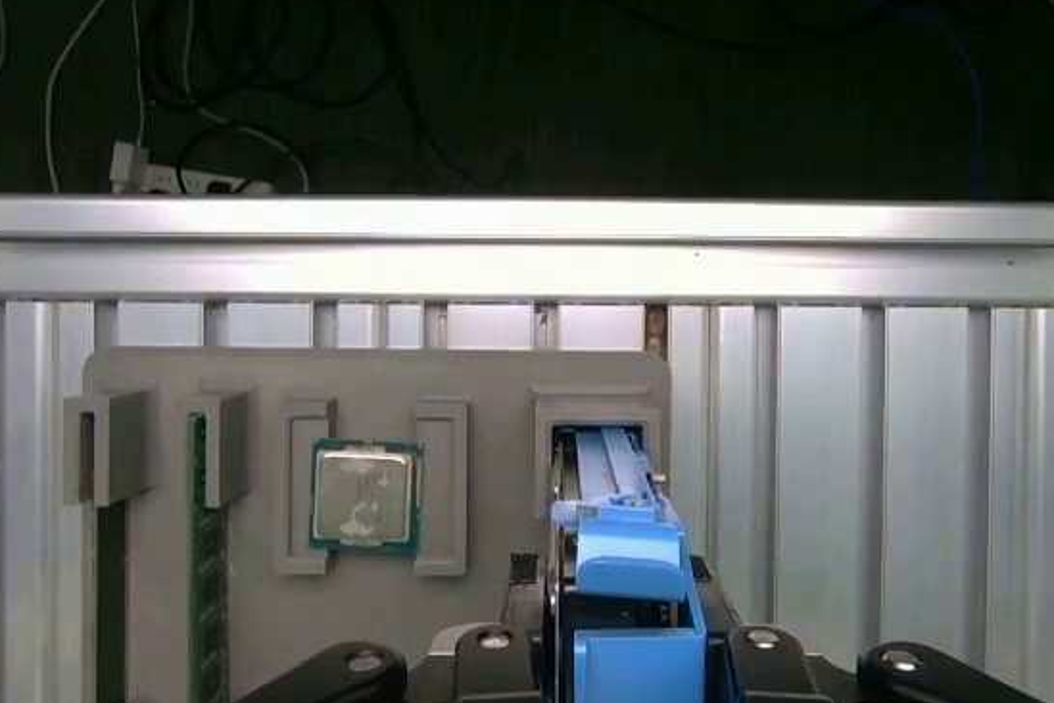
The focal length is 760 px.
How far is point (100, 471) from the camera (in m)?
0.241
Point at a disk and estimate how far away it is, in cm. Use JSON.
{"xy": [626, 561], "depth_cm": 13.1}
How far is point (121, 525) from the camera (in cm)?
26.1
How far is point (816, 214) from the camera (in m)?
0.276
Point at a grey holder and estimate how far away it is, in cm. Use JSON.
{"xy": [342, 371], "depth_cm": 26.4}
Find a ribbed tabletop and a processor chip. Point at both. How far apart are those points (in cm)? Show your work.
Ribbed tabletop: pixel (955, 496), depth ≈ 27.8 cm
Processor chip: pixel (363, 496), depth ≈ 25.4 cm
Gap across the image ≈ 21.1 cm
Depth gap = 27.8 - 25.4 = 2.4 cm
Total distance = sqrt(gap across the image^2 + depth gap^2) = sqrt(21.1^2 + 2.4^2) = 21.2 cm
